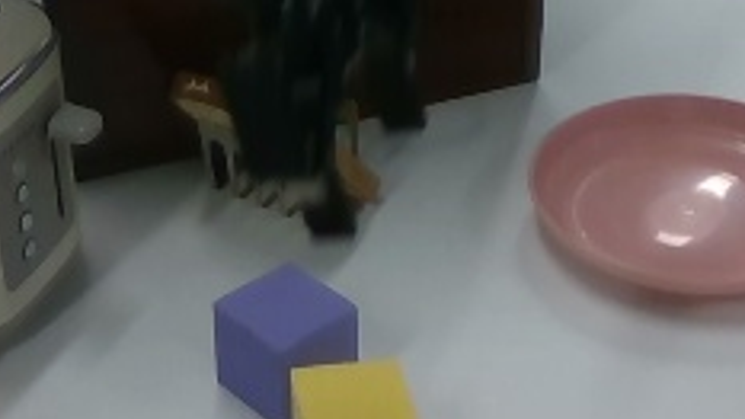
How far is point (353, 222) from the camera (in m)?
0.855
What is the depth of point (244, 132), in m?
0.825
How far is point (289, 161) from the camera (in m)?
0.819
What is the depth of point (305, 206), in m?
0.850
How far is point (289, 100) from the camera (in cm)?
81.7
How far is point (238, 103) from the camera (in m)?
0.821
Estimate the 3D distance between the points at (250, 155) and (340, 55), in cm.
6.1
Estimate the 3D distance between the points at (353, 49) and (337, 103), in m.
0.039
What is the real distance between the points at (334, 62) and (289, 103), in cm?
3.7
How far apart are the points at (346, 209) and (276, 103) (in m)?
0.071
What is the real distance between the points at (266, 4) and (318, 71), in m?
0.041
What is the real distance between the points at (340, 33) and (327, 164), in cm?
5.7
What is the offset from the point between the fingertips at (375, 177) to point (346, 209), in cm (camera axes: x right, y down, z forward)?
-1.9, 1.1, -4.7
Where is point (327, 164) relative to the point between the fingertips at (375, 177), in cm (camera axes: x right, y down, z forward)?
-2.9, -0.9, -5.9
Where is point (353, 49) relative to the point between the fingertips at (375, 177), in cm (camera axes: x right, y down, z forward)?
-1.4, -5.9, -2.8
